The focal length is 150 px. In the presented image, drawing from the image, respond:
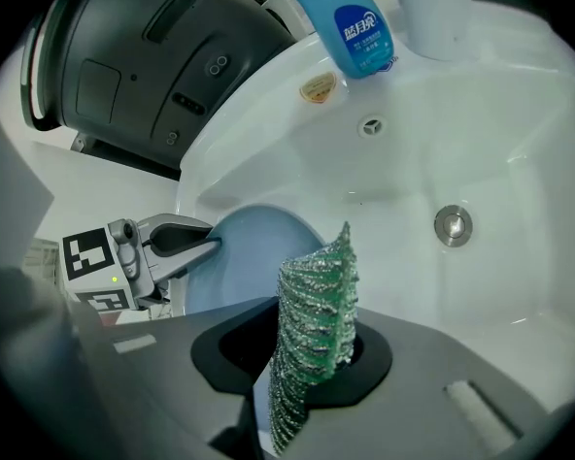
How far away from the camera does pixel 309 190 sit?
7.47 inches

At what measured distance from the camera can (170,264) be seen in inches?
5.81

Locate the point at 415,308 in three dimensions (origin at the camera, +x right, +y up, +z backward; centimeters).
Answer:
(17.4, -11.0, -14.8)

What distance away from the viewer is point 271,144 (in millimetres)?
136

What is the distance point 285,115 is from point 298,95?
2.6 centimetres

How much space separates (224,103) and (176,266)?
0.228m

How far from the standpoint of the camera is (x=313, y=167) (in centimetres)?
15.9

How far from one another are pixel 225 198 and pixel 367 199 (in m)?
0.222

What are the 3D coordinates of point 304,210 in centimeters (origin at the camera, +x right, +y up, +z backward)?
(2.5, 3.0, -21.7)

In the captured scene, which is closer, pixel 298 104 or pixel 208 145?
pixel 298 104

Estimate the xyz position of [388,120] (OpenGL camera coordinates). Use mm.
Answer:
(86, 94, -91)

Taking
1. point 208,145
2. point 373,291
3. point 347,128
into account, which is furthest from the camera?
point 208,145

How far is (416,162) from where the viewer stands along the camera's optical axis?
4.77 inches

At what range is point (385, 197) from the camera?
17.8 centimetres

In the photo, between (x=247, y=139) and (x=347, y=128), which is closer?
(x=347, y=128)

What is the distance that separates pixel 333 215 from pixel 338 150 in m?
0.102

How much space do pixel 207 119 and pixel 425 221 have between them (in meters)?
0.510

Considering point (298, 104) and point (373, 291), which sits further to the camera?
point (373, 291)

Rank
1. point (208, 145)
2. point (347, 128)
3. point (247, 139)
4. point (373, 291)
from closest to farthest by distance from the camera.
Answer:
point (347, 128) < point (247, 139) < point (373, 291) < point (208, 145)

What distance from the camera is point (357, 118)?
0.320 feet

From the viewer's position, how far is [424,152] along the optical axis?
0.107 metres

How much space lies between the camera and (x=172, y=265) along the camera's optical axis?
0.486ft

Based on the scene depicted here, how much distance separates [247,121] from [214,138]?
0.082m
